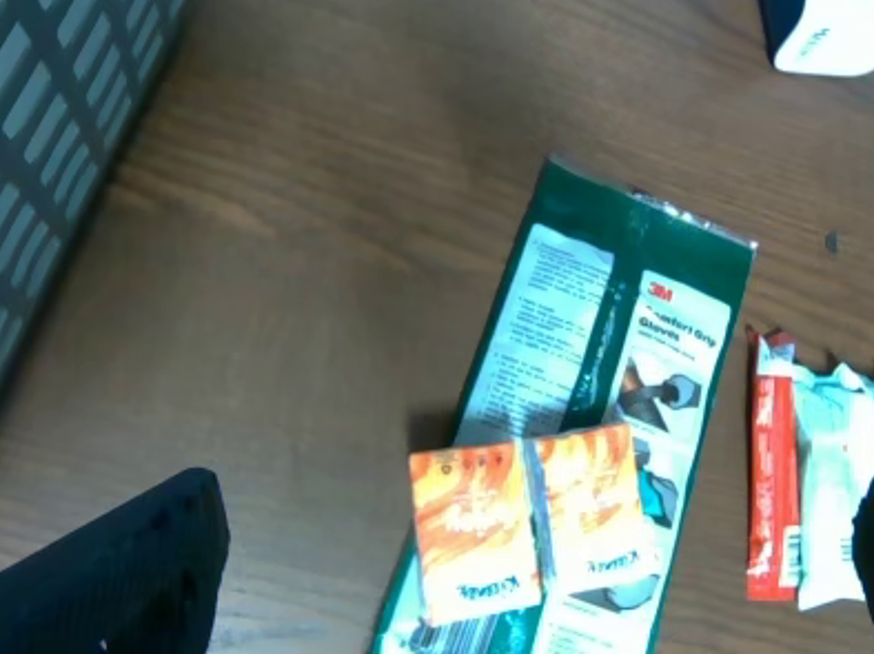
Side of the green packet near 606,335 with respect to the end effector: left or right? right
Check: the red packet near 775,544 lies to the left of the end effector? no
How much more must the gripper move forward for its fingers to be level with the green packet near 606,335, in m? 0.274 m
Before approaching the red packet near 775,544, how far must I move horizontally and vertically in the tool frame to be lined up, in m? right 0.132 m, then down 0.245 m
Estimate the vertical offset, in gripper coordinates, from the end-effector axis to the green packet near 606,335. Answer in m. down 0.146 m
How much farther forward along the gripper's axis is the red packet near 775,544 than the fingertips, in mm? 215 mm
